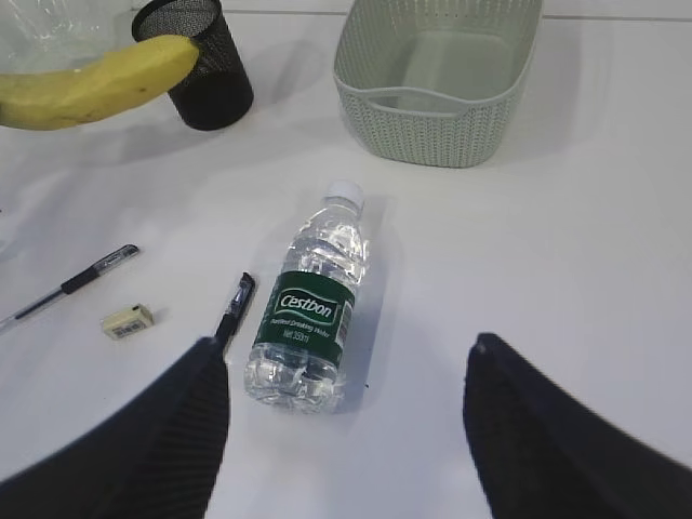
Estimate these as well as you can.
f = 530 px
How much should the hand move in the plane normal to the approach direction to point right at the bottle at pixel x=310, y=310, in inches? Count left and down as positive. (+0.7, +4.5)
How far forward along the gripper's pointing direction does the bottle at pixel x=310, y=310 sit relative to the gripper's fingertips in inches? 7.8
